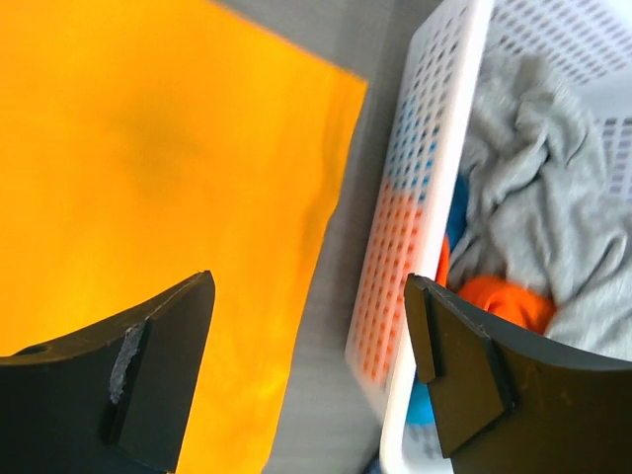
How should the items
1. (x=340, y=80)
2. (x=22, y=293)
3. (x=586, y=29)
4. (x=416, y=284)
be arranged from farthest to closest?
(x=586, y=29) → (x=340, y=80) → (x=22, y=293) → (x=416, y=284)

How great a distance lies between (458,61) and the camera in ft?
0.69

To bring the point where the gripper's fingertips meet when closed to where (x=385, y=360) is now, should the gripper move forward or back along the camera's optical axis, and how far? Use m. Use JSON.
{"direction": "forward", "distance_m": 0.075}

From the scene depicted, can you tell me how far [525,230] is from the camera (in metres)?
0.23

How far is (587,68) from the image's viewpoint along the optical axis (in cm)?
33.8

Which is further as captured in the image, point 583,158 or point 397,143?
point 397,143

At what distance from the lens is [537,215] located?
0.732ft

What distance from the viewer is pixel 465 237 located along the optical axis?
25.7 cm

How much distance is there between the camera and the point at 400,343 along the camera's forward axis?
207 mm

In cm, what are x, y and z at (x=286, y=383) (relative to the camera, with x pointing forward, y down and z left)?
(28.9, 11.0, 2.3)

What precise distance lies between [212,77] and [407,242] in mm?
154

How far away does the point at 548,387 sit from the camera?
6.0 cm

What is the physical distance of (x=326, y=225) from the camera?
28.7cm

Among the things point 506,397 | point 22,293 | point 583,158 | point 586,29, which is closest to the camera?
point 506,397

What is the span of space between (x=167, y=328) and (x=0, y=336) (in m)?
0.16

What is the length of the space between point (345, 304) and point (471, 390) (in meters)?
0.22

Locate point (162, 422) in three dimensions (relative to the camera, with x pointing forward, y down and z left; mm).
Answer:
(100, 49, 41)

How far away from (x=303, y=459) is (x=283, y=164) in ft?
0.76

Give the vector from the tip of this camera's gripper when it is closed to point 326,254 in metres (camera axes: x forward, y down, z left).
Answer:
(0.143, -0.005, -0.009)

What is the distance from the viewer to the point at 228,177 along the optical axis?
0.810 feet

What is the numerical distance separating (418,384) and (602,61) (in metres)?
0.32

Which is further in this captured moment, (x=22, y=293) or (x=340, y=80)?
(x=340, y=80)

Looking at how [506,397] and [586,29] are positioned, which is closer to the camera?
[506,397]

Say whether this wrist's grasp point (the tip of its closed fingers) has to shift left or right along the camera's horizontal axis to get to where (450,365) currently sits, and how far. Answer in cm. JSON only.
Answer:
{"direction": "right", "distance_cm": 3.9}

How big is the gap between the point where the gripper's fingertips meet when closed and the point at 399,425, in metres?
0.11

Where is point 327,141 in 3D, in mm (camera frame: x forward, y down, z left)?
(279, -68, -7)

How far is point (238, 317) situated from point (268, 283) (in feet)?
0.10
